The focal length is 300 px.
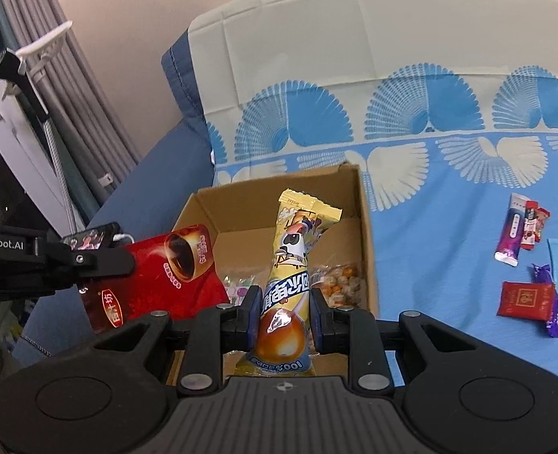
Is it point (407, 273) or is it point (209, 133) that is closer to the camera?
point (407, 273)

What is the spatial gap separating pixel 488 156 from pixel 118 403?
0.666 metres

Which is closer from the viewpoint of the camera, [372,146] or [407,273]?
[407,273]

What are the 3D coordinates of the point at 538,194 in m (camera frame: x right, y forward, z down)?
(0.478, 0.401, -0.059)

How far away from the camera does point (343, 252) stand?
0.451m

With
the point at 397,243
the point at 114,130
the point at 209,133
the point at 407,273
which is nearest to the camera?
the point at 407,273

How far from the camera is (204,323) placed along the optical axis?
0.284 ft

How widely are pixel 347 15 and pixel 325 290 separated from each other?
54.3 centimetres

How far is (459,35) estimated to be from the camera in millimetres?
456

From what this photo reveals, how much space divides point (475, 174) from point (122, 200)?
0.698m

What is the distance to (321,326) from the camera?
0.096m

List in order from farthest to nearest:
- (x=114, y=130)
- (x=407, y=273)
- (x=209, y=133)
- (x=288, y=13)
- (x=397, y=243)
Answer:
1. (x=114, y=130)
2. (x=209, y=133)
3. (x=288, y=13)
4. (x=397, y=243)
5. (x=407, y=273)

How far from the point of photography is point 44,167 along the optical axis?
0.880m

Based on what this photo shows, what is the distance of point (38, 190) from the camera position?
34.98 inches

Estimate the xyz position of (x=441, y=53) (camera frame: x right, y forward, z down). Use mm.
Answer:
(339, 489, -364)

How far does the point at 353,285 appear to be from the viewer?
0.383 metres

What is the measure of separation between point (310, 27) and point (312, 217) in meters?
0.564

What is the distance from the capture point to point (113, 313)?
18.3cm

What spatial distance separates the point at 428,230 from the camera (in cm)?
45.2

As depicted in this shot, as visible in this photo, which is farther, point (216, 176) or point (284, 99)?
point (216, 176)

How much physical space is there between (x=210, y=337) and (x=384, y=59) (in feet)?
2.079

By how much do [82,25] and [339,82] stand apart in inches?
37.11

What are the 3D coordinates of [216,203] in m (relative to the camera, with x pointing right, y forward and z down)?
(-0.109, 0.524, -0.041)
